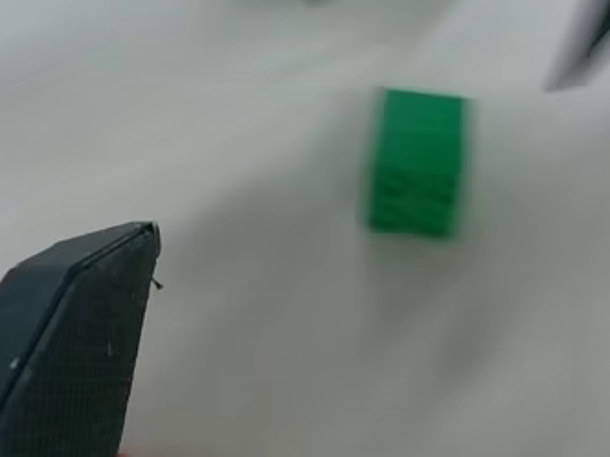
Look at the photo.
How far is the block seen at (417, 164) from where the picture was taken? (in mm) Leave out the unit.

253

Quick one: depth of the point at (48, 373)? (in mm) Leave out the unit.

68

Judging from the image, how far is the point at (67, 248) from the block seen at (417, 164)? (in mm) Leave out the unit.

181

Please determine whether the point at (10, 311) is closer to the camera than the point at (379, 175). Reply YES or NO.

YES.

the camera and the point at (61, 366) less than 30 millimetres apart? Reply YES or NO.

NO.

